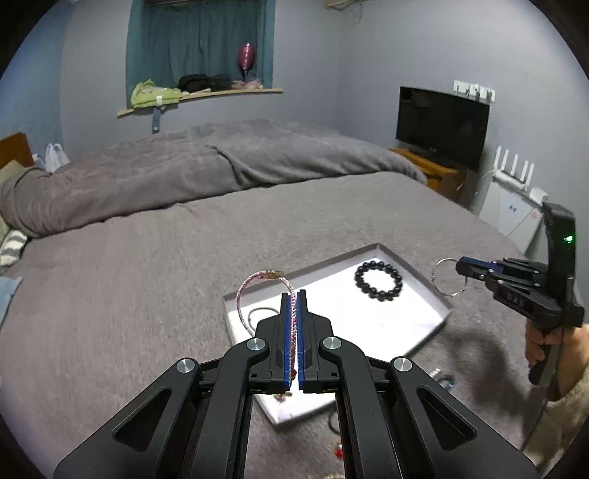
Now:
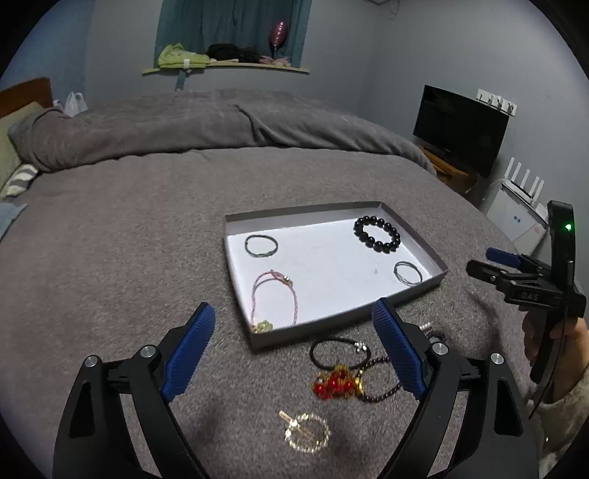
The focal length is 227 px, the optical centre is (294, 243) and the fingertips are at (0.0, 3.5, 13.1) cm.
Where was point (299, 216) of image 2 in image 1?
[297, 279]
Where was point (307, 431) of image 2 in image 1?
out of view
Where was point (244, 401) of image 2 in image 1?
[277, 472]
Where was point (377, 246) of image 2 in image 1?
[380, 296]
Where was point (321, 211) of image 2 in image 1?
[319, 269]
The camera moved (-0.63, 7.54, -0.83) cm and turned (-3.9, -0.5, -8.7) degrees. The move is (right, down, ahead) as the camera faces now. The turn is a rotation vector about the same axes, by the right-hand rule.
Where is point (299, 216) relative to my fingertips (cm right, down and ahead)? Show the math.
Match in image 1: (297, 279)
Lens distortion: small
With the camera's turn undone = (297, 279) rotated by (3.9, 0.5, 8.7) degrees = (295, 264)
Shift in y = 264 - 216 = 48 px
Pixels from centre = 264 - 243 = 21 px
Depth = (focal length * move down - pixels from centre * move ahead) / shift = (227 * 7.54 - 21 * (-0.83)) / 48 = (1711.58 - (-17.43)) / 48 = 1729.01 / 48 = 36.0 cm
Right of the camera = (x - centre x) * depth / focal length = (299 - 294) * 36.0 / 227 = 0.8 cm
Down from the camera = (y - centre y) * depth / focal length = (216 - 243) * 36.0 / 227 = -4.3 cm
Offset = (right, down, depth) - fingertips = (0.8, -4.3, 36.0) - (0.0, 3.5, 13.1) = (0.8, -7.8, 22.9) cm
Would closing now pinch that exact spot? no
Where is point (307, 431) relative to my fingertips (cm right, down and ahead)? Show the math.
Match in image 1: out of view, so can't triangulate
Depth by eye ≈ 14.4 cm
Right of the camera ≈ 1.1 cm
Down from the camera ≈ 16.0 cm
Offset = (right, down, depth) - fingertips = (1.1, 16.0, 14.4) - (0.0, 3.5, 13.1) = (1.1, 12.5, 1.3) cm
Would closing now pinch that exact spot? no
